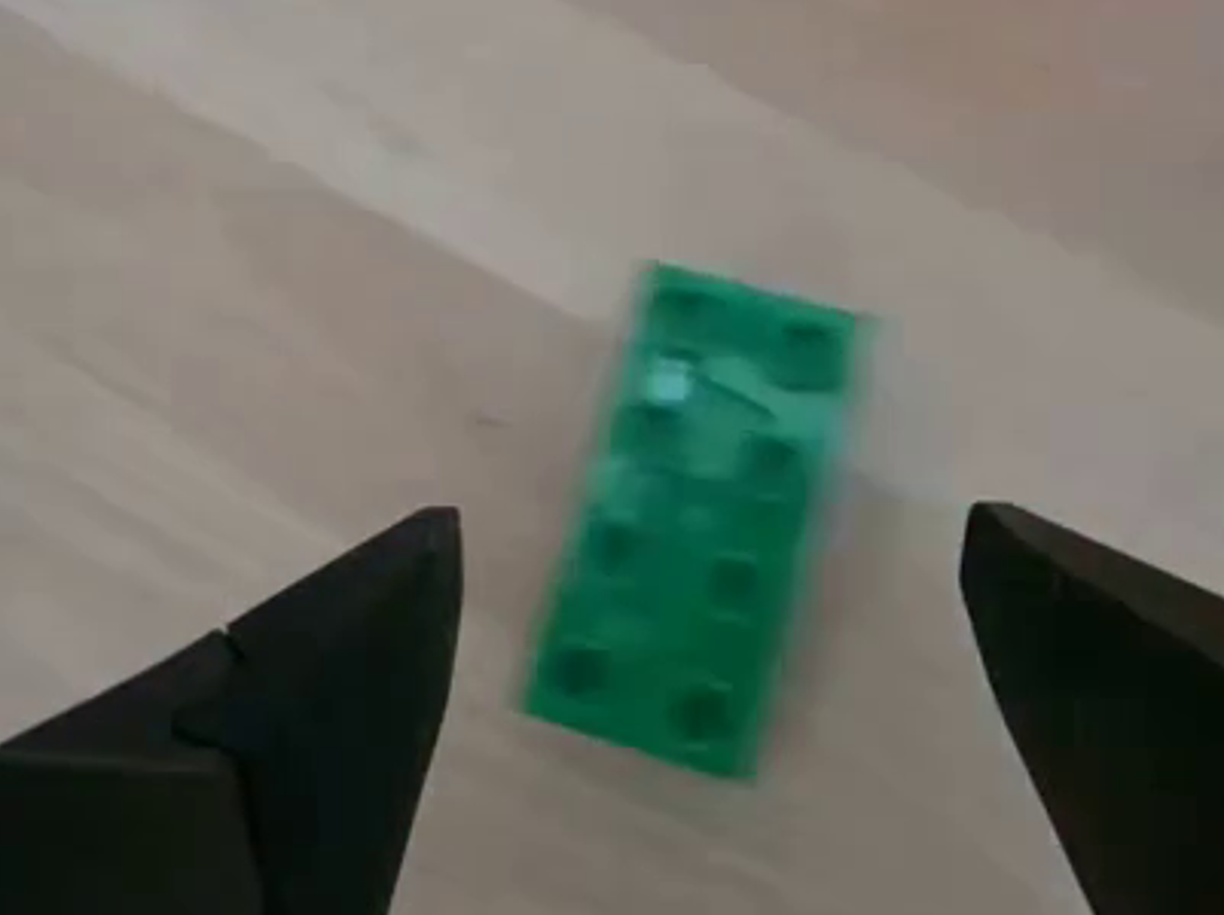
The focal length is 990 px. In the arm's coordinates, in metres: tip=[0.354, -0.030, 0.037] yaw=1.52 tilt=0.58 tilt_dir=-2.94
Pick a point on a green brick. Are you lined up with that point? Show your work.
Green brick: at (721, 428)
Going straight down, the gripper lands at: (723, 549)
Error right in the picture ≈ 0.000 m
Error up in the picture ≈ 0.017 m
Picture right, in the arm's axes = (cos(yaw), sin(yaw)) = (cos(1.52), sin(1.52)) = (0.051, 0.999)
Picture up, in the arm's axes = (-sin(yaw), cos(yaw)) = (-0.999, 0.051)
Move = error right × picture right + error up × picture up = 0.000 × (0.051, 0.999) + 0.017 × (-0.999, 0.051) = (-0.017, 0.001) m
Goal = tip + move = (0.354, -0.030) + (-0.017, 0.001) = (0.337, -0.029) m
Length of the move = √((-0.017)² + 0.001²) = 0.017 m
Lined up (within 0.02 m)? 0.017 < 0.02, so yes
